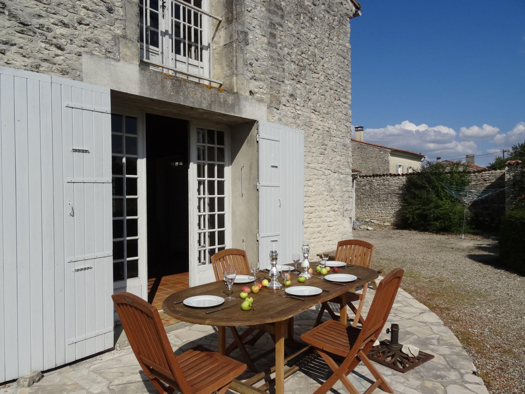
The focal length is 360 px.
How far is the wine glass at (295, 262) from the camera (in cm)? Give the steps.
Endpoints: (295, 253), (296, 274)
Real size ≈ 18.0 cm
Size in the image = √((296 - 295)² + (274 - 253)²) = 21 px
Depth = focal length · real size / size in the image = 360 · 18.0 / 21 = 308.6 cm
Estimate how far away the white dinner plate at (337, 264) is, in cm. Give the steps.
Endpoints: (325, 263), (346, 264)
Real size ≈ 19.8 cm
Size in the image = √((346 - 325)² + (264 - 263)²) = 21 px
Depth = focal length · real size / size in the image = 360 · 19.8 / 21 = 339.4 cm
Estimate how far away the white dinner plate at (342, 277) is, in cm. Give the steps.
Endpoints: (324, 276), (357, 278)
Real size ≈ 27.0 cm
Size in the image = √((357 - 324)² + (278 - 276)²) = 33 px
Depth = focal length · real size / size in the image = 360 · 27.0 / 33 = 294.5 cm
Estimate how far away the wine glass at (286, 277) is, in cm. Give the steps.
Endpoints: (287, 265), (285, 286)
Real size ≈ 16.2 cm
Size in the image = √((287 - 285)² + (286 - 265)²) = 21 px
Depth = focal length · real size / size in the image = 360 · 16.2 / 21 = 277.7 cm
